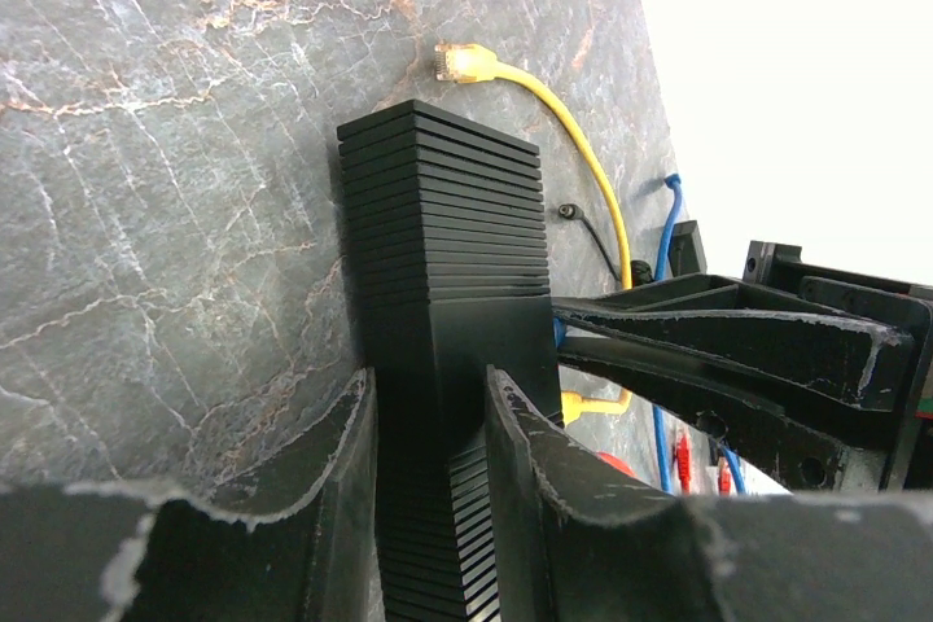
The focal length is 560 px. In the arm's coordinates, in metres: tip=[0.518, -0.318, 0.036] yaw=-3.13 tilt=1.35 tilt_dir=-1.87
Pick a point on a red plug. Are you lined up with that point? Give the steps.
Red plug: pixel (680, 441)
Going straight down, the gripper lands at: (437, 382)
Error right in the picture ~ 0.381 m
Error up in the picture ~ 0.013 m, after correcting for the viewing angle (in raw pixels, the point is below the landing spot)
Picture right, in the arm's axes = (cos(yaw), sin(yaw)) = (cos(-3.13), sin(-3.13)) = (-1.000, -0.012)
Picture up, in the arm's axes = (-sin(yaw), cos(yaw)) = (0.012, -1.000)
Move = error right * picture right + error up * picture up = 0.381 * (-1.000, -0.012) + 0.013 * (0.012, -1.000) = (-0.381, -0.018) m
Target = tip + move = (0.518, -0.318) + (-0.381, -0.018) = (0.137, -0.336) m
Distance to move = sqrt((-0.381)**2 + (-0.018)**2) = 0.381 m
Lined up (within 0.02 m)? 0.381 >= 0.02, so no
